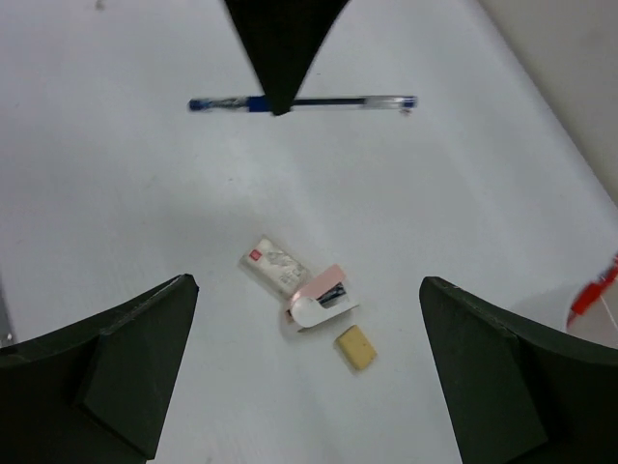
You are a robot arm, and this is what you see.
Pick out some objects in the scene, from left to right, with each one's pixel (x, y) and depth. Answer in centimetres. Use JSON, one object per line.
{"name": "white eraser", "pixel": [283, 273], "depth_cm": 32.9}
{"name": "small yellow block", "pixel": [353, 343], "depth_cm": 32.8}

